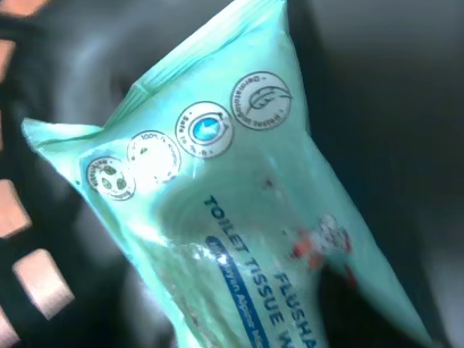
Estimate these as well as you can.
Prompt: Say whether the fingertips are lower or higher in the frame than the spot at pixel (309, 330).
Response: higher

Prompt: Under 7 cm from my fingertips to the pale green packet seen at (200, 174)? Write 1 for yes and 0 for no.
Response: 1

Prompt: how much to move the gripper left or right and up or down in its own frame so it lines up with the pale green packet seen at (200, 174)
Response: 0.3 cm to the left / 2.7 cm up

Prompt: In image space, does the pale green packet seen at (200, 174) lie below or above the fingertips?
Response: above

